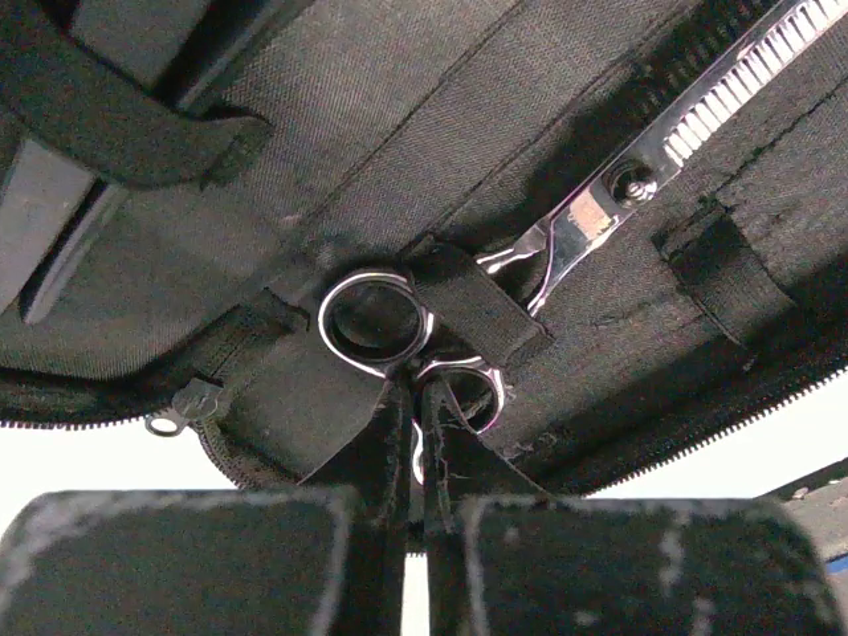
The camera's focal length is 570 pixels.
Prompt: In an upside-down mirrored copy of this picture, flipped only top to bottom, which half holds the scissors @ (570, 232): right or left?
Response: right

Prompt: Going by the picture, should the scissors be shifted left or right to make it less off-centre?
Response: left

